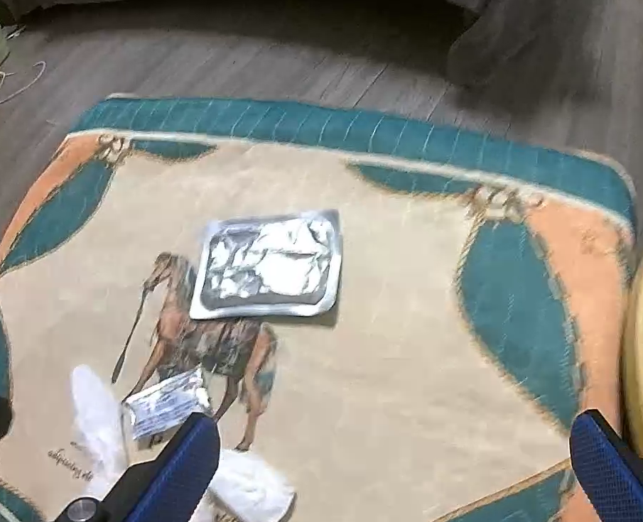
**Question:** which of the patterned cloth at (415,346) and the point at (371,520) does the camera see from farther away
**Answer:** The patterned cloth at (415,346)

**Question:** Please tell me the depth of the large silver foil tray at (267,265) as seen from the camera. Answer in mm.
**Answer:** 264 millimetres

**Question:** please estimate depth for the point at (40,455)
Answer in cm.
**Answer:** 23.9 centimetres

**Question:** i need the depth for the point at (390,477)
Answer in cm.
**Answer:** 20.1 centimetres

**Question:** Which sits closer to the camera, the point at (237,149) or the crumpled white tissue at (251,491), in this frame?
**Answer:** The crumpled white tissue at (251,491)

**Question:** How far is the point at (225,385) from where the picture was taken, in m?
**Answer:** 0.245 metres

